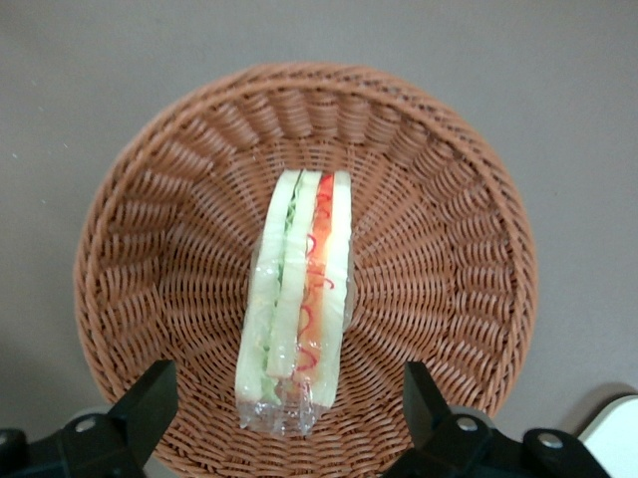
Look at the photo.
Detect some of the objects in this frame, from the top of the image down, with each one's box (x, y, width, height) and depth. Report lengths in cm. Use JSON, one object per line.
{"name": "brown wicker basket", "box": [75, 64, 461, 413], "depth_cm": 29.0}
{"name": "wrapped sandwich", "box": [235, 170, 116, 264], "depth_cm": 19.2}

